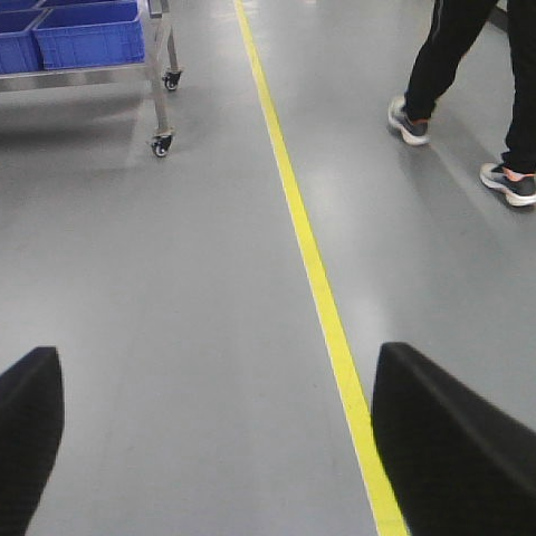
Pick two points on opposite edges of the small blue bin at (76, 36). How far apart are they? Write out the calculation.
Physical size ~ 41.6 cm
Edges: (37, 40), (142, 30)
Size in the image = sqrt((142 - 37)**2 + (40 - 30)**2) = 105 px
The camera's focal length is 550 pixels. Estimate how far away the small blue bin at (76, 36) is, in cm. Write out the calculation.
Distance = focal length * physical size / size in the image = 550 * 41.6 / 105 = 217.9 cm
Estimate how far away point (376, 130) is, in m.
2.392
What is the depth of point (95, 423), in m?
1.301
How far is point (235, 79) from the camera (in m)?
2.988
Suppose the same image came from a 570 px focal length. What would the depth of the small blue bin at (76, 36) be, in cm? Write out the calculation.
Distance = focal length * physical size / size in the image = 570 * 41.6 / 105 = 225.8 cm
